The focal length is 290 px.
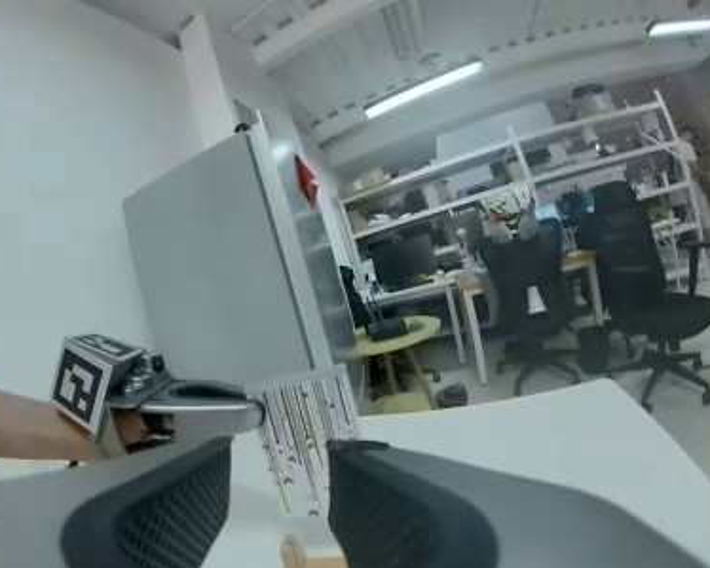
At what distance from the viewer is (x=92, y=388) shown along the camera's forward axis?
0.16 metres

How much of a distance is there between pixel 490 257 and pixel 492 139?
9.643ft

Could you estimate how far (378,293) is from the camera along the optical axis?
293.8 centimetres

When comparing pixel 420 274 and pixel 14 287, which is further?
pixel 420 274

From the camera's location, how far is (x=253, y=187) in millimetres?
668

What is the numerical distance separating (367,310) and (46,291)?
239.3cm

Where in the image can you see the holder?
(317, 567)

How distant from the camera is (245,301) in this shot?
2.285 ft

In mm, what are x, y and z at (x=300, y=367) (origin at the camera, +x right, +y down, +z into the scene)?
(-130, 209, 691)

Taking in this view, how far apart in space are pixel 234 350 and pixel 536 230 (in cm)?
163.1

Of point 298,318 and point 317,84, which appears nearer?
point 298,318

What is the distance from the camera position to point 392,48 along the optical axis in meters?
2.31

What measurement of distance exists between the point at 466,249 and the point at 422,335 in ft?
4.79

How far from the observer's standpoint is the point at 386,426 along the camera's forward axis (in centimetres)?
51.3

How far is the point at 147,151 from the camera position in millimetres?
964

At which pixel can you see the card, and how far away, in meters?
(302, 422), 0.217 meters

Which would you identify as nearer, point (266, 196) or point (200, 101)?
point (266, 196)

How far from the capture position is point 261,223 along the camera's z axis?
673 mm

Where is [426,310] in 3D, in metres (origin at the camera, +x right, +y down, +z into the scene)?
(0.760, 0.277, 3.118)
